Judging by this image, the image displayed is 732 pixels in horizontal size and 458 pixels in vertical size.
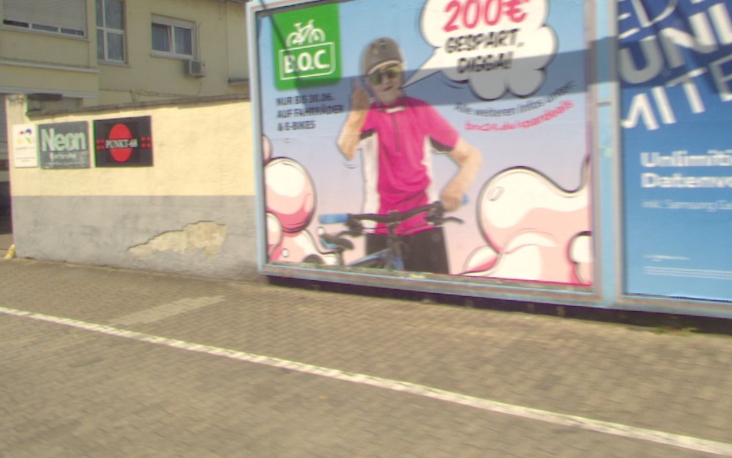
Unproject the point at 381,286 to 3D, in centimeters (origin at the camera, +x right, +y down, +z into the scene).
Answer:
(16, 53, 653)

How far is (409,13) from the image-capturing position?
6.07 m

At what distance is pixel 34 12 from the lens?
19304 mm

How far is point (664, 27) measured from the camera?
478 cm

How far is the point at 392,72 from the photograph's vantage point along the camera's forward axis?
6.24 metres

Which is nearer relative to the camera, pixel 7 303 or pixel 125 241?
pixel 7 303

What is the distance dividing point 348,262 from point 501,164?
191 cm

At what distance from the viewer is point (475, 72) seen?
573cm

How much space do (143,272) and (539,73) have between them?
5.62m

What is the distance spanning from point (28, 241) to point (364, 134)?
6295 mm

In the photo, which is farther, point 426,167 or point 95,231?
point 95,231

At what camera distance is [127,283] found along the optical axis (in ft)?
26.1

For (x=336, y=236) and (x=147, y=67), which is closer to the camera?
(x=336, y=236)

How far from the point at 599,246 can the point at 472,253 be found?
1.16 metres

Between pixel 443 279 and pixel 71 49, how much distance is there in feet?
58.2

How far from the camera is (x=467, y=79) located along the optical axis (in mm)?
5811

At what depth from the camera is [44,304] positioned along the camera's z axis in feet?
23.7

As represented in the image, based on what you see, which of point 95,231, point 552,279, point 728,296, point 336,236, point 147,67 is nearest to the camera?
point 728,296

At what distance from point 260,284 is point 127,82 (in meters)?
17.5

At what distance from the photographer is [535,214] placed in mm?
5593

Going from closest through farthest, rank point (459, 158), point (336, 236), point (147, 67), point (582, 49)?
point (582, 49), point (459, 158), point (336, 236), point (147, 67)

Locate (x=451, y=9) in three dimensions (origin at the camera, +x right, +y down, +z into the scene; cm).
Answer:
(76, -187, 582)

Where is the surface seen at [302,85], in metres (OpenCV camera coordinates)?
(-0.65, -1.42, 6.92)
